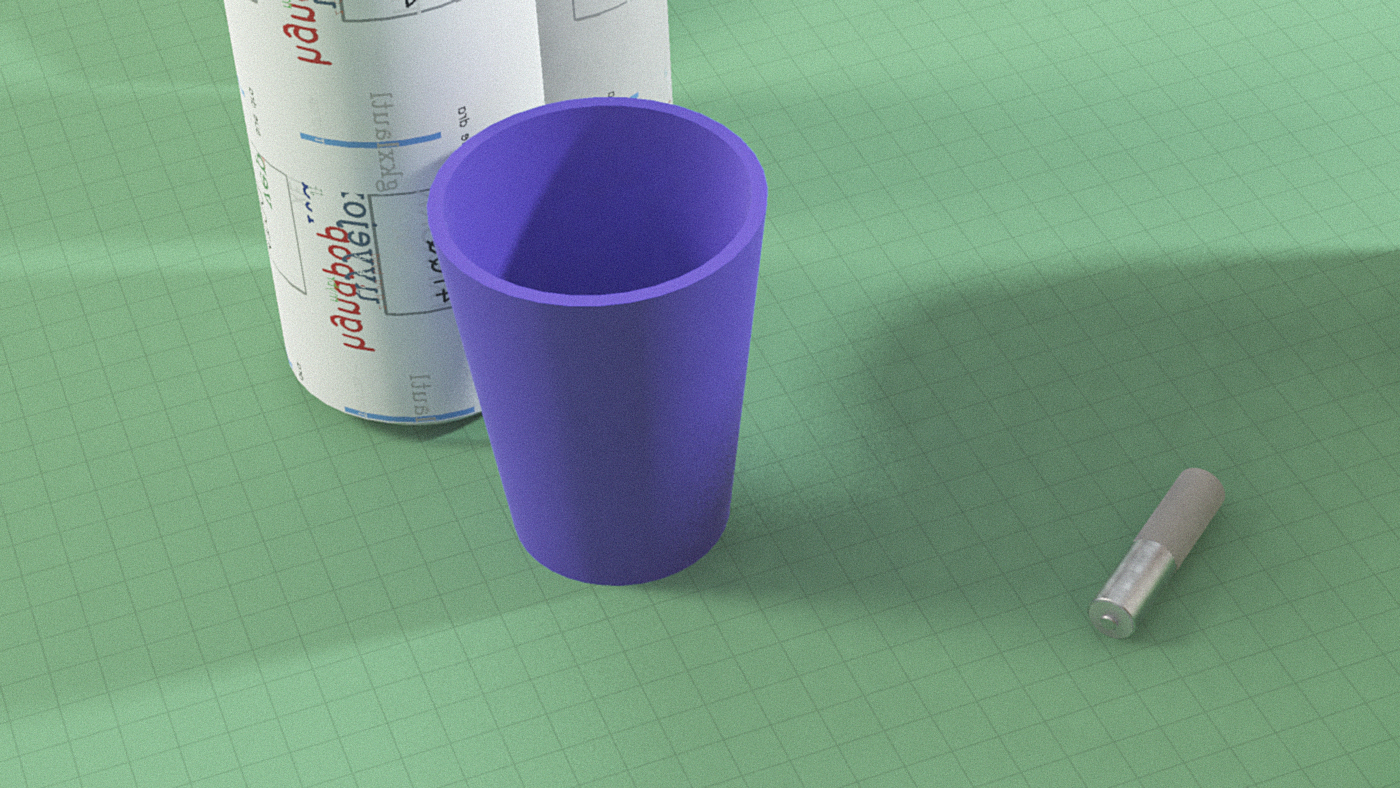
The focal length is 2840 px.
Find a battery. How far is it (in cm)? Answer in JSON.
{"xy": [1156, 554], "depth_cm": 57.1}
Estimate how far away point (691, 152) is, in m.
0.568
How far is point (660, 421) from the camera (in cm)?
54.9
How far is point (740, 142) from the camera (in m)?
0.558
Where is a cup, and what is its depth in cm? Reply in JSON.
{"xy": [609, 371], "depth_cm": 53.6}
